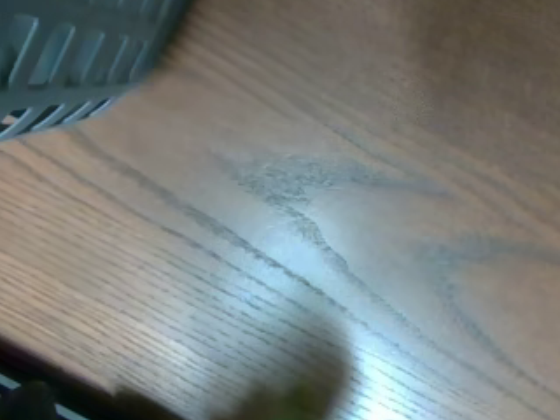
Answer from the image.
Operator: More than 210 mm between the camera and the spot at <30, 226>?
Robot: Yes
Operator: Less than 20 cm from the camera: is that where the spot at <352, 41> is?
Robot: No
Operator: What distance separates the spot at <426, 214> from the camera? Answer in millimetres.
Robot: 299 mm
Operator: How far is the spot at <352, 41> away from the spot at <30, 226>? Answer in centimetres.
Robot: 21.7 cm
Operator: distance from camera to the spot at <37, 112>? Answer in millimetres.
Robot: 230 mm
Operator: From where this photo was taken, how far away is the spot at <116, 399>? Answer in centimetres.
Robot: 35.7 cm
